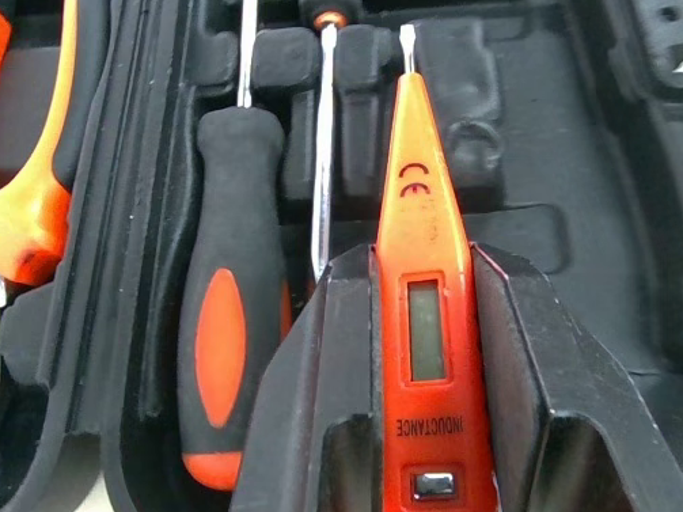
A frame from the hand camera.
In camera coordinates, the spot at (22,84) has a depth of 16.3 cm.
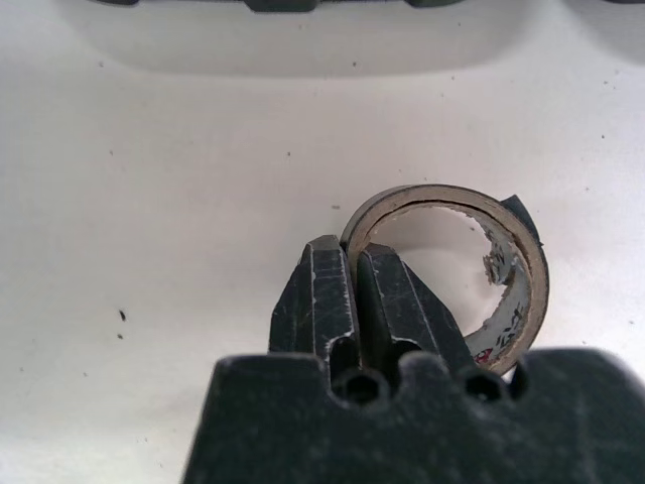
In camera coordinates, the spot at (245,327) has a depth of 10.5 cm.
